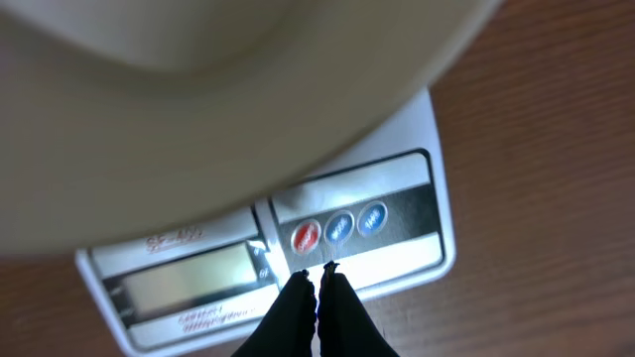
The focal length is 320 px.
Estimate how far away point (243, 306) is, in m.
0.137
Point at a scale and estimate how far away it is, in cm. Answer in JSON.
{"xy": [186, 284], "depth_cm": 13.1}
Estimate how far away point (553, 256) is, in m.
0.162
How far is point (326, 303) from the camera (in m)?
0.078
